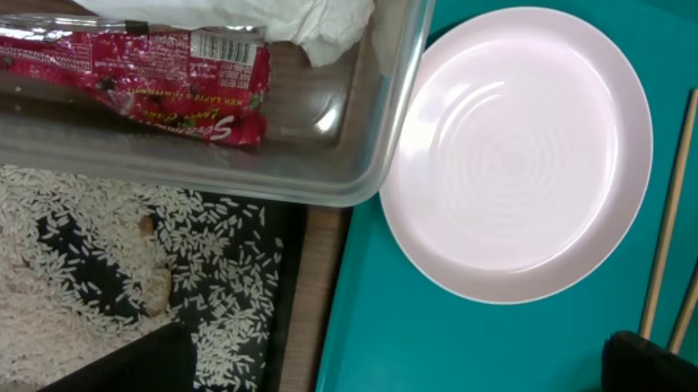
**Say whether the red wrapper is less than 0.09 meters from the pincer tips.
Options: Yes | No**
No

